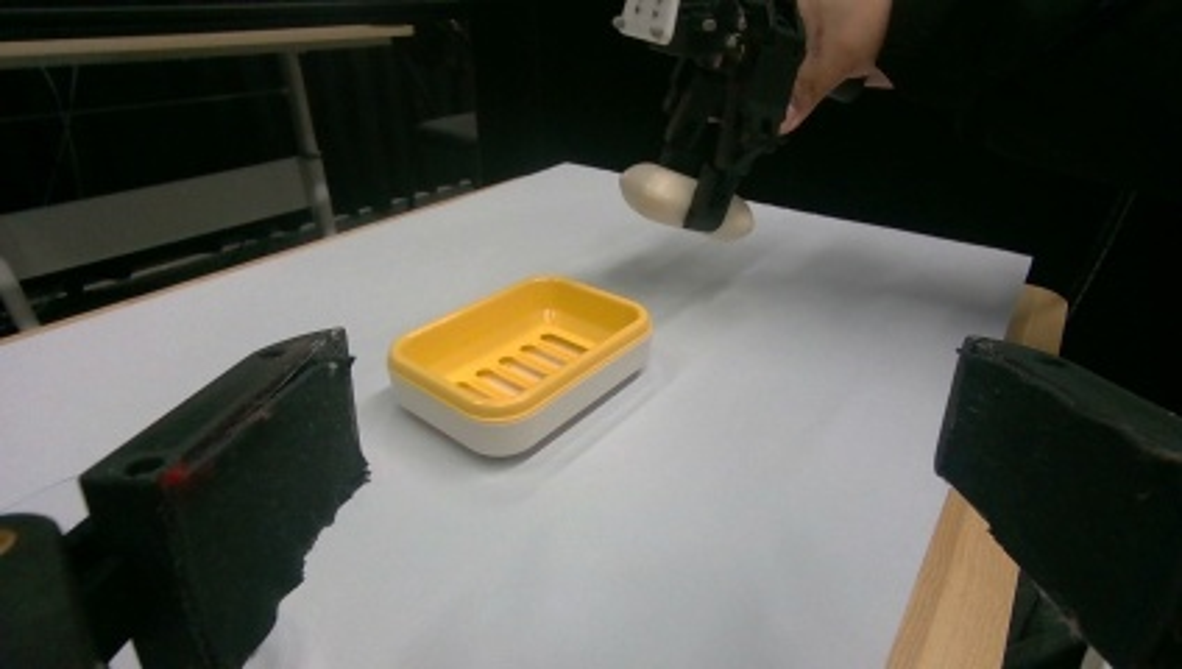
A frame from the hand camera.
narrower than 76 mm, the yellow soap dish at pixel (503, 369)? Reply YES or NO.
NO
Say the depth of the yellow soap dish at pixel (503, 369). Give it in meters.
approx. 0.336 m
